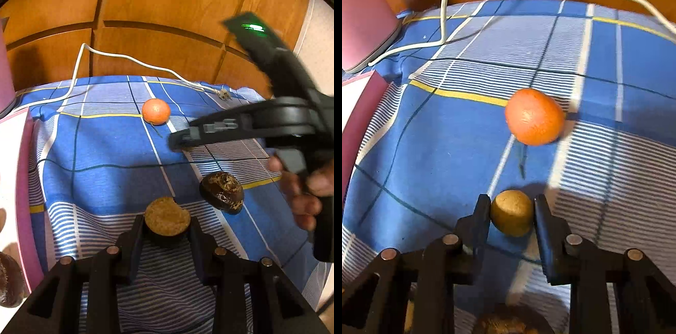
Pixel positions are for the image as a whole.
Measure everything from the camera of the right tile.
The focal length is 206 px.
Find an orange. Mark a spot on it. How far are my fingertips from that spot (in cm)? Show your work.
Where the fingertips would meet: pixel (513, 202), depth: about 12.9 cm
Orange: pixel (534, 117), depth: about 12.4 cm
Ahead = object depth - fingertip depth = 12.4 - 12.9 = -0.5 cm
Right of the fingertips: about 1.3 cm
Down from the fingertips: about -5.4 cm
Distance = sqrt(ahead^2 + right^2 + down^2) = sqrt((-0.5)^2 + 1.3^2 + (-5.4)^2) = 5.6 cm
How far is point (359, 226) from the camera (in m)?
0.12
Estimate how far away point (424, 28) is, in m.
0.27
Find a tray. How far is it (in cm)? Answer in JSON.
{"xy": [345, 153], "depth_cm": 15.3}
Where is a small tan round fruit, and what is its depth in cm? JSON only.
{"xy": [512, 215], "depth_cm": 10.7}
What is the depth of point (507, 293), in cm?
10.4
